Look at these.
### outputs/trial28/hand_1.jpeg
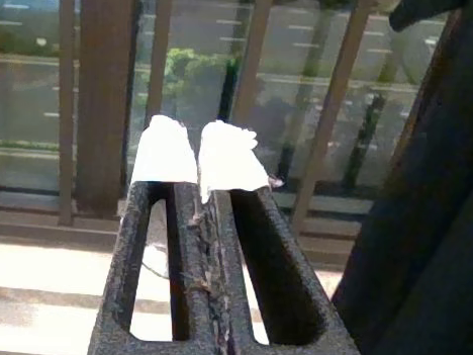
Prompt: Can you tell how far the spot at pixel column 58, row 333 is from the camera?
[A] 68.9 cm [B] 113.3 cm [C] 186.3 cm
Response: [B] 113.3 cm

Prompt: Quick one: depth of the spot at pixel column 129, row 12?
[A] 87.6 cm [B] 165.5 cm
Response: [A] 87.6 cm

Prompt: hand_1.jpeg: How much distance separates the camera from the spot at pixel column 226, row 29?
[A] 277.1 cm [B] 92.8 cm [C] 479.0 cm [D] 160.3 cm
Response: [B] 92.8 cm

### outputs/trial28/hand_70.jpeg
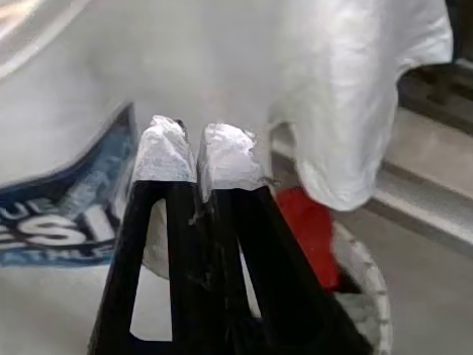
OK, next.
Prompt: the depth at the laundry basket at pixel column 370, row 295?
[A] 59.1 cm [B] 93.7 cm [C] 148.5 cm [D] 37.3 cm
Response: [B] 93.7 cm

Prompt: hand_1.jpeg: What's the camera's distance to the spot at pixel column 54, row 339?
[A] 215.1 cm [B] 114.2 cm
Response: [B] 114.2 cm

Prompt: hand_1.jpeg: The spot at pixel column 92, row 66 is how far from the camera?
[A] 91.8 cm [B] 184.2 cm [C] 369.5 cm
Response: [A] 91.8 cm

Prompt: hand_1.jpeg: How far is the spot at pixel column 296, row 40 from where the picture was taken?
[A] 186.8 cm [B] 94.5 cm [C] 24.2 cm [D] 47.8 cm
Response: [B] 94.5 cm

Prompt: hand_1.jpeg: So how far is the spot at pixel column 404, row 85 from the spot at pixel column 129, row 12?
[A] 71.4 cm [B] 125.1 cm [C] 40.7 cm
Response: [C] 40.7 cm

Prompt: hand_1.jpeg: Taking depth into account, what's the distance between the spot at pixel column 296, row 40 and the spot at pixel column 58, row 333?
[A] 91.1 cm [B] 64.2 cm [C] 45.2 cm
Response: [B] 64.2 cm

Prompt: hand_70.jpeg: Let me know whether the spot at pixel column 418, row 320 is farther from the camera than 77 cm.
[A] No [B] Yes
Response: [B] Yes

